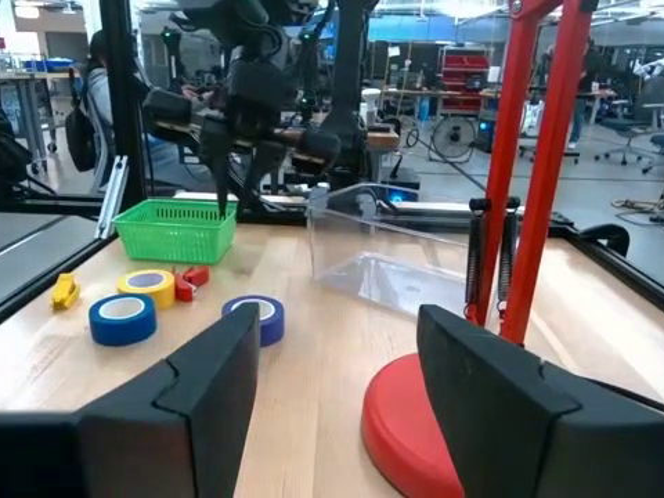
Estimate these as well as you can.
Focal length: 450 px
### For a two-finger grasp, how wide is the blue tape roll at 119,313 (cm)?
The blue tape roll at 119,313: about 5.8 cm.

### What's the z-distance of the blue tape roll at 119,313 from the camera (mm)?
About 429 mm from the camera.

